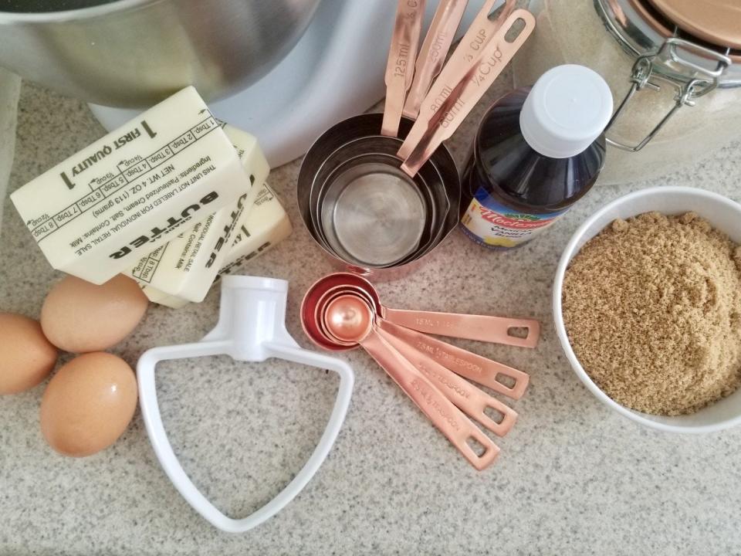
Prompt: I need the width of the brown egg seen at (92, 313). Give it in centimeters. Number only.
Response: 3.8

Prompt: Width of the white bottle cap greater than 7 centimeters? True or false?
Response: False

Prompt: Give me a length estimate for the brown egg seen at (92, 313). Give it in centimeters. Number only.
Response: 5.8

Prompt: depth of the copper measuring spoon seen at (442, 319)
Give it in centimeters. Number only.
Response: 50.2

